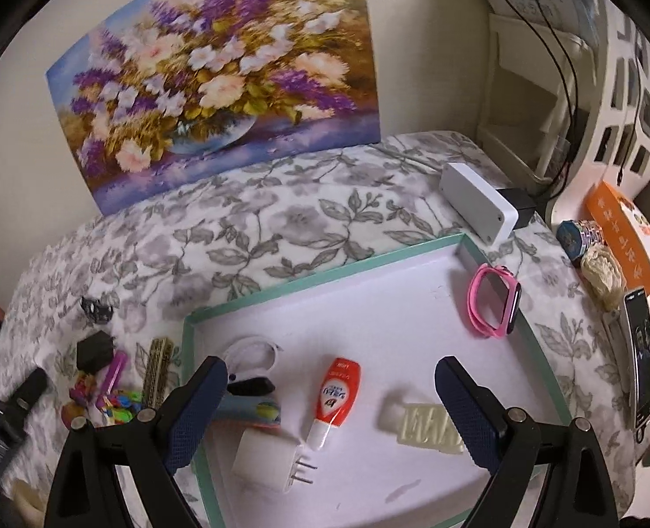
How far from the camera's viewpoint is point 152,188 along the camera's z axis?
0.42 m

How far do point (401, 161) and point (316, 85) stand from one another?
18.0 cm

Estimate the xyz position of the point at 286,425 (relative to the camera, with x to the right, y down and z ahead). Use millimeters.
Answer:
(-31, 127, 184)

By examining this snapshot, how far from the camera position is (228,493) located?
0.15 m

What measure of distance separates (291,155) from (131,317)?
350 millimetres

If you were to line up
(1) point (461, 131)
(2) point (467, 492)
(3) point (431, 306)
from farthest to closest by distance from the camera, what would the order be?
(1) point (461, 131)
(3) point (431, 306)
(2) point (467, 492)

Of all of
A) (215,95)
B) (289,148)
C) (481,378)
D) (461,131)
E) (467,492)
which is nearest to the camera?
(467,492)

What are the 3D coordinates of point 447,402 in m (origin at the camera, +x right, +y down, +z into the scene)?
(0.048, 0.054, 0.087)

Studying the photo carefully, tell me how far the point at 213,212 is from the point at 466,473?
0.42 meters

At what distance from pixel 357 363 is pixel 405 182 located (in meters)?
0.26

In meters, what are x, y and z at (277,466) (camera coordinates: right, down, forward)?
(-0.033, 0.137, 0.143)

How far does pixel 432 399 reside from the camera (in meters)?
0.18

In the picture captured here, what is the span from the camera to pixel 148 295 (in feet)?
0.93

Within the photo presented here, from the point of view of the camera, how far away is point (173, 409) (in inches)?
2.60

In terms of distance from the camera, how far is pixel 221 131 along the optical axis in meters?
0.38

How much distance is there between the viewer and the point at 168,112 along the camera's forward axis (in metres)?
0.34

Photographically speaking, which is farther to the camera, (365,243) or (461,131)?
(461,131)

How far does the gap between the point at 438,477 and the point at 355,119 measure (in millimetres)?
472

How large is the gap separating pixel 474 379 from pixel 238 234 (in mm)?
303

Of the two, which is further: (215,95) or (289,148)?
(289,148)

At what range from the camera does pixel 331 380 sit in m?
0.18

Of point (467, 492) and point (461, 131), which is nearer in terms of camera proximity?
point (467, 492)

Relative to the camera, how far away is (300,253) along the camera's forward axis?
11.54 inches
